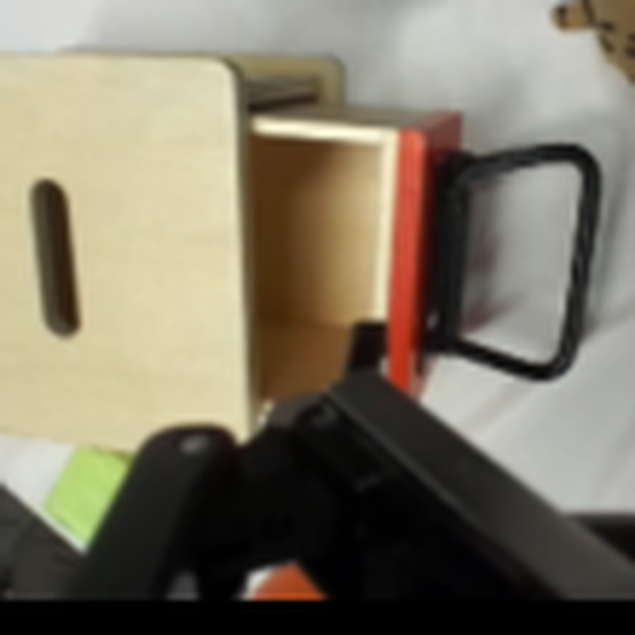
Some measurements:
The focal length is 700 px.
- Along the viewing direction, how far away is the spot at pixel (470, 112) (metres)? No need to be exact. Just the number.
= 0.31
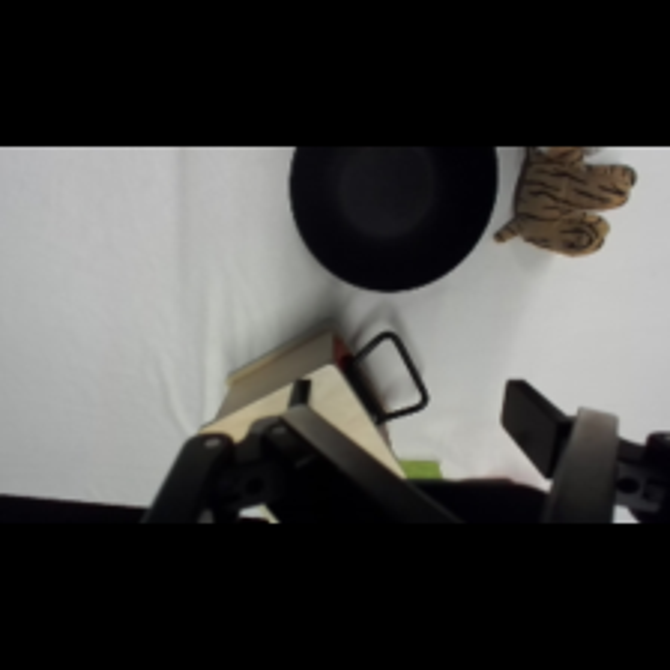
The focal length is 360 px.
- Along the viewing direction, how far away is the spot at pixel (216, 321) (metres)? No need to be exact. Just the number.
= 0.42
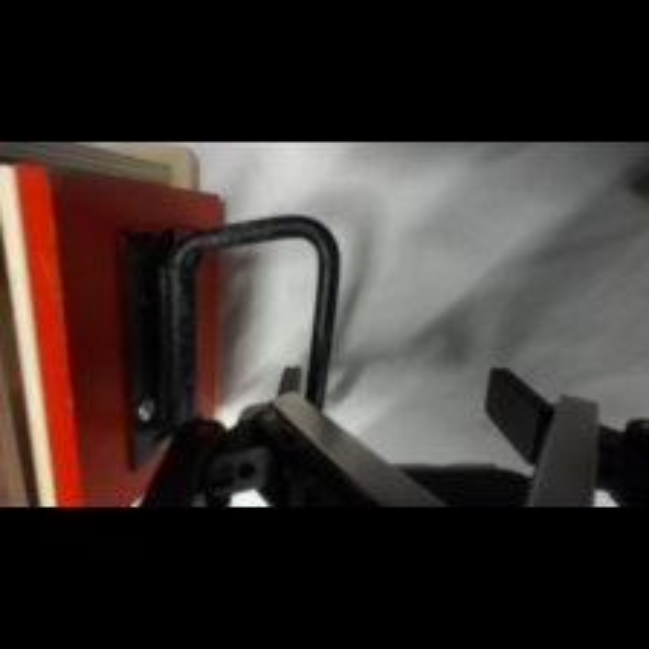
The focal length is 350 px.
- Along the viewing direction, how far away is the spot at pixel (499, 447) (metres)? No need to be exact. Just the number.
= 0.17
